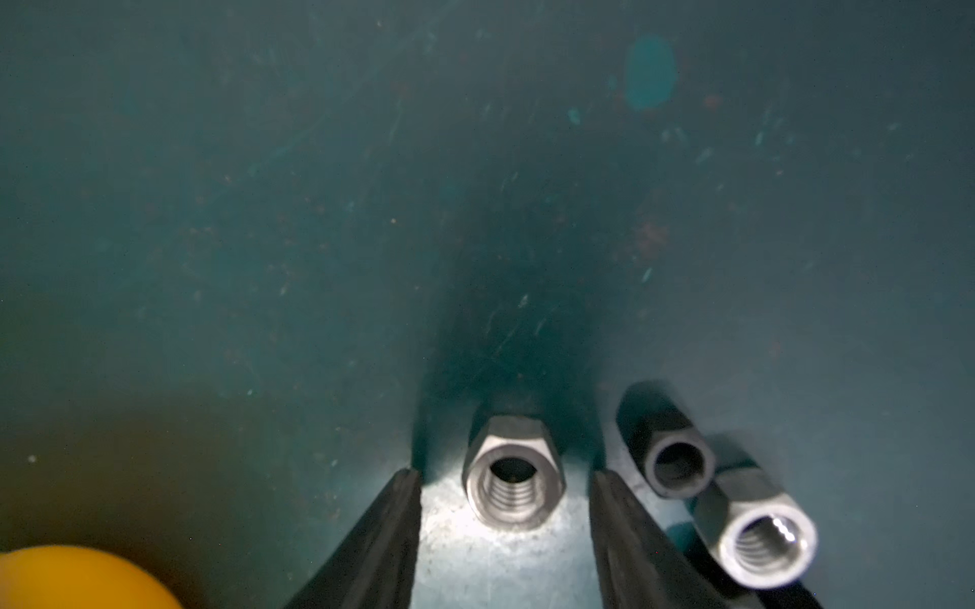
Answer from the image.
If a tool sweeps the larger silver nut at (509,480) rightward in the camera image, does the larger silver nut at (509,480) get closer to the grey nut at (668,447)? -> Yes.
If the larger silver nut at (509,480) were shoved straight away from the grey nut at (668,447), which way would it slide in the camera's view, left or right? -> Left.
